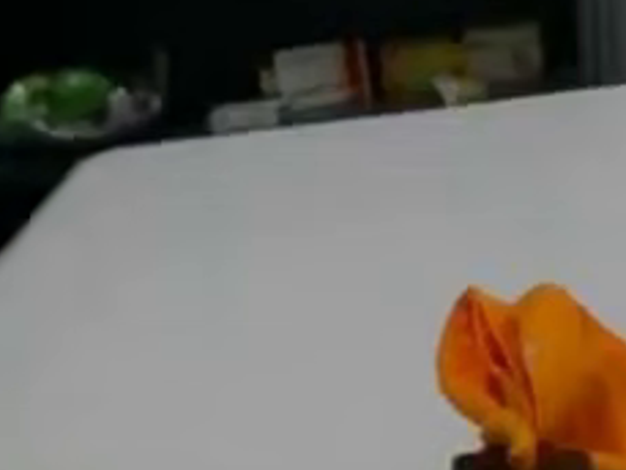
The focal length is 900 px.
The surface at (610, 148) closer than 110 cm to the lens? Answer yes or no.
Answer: Yes
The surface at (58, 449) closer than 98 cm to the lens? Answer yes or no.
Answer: Yes
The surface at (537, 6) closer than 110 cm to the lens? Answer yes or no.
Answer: No
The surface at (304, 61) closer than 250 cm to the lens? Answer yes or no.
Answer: Yes
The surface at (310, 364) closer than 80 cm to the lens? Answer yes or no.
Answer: Yes
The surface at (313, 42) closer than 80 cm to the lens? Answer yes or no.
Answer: No
